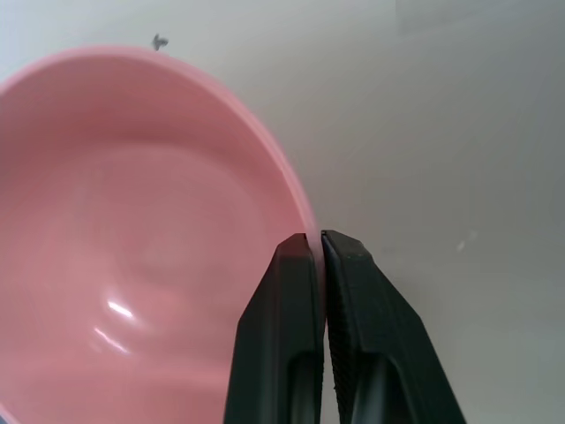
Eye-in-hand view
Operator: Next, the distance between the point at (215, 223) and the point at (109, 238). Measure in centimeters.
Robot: 5 cm
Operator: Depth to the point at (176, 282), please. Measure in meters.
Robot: 0.14 m
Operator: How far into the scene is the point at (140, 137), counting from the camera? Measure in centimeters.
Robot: 12 cm
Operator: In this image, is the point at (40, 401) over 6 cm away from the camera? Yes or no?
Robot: yes
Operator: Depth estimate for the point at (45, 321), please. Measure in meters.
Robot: 0.14 m
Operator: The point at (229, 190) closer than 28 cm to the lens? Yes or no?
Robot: yes
